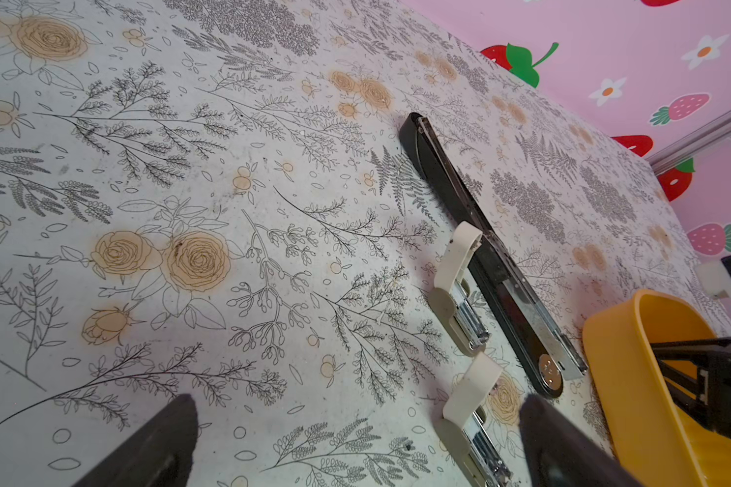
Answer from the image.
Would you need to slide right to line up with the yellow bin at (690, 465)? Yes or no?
yes

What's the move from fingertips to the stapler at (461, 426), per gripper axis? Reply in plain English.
To get to the stapler at (461, 426): 69mm to the right, 125mm down and 78mm forward.

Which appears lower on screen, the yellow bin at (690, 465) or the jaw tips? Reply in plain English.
The yellow bin at (690, 465) is lower in the photo.

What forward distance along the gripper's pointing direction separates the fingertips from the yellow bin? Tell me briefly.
Looks like 83mm.

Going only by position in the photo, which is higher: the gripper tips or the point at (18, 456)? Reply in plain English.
In the photo, the gripper tips appear higher than the point at (18, 456).

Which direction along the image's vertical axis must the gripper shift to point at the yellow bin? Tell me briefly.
Head down to aim at the yellow bin.

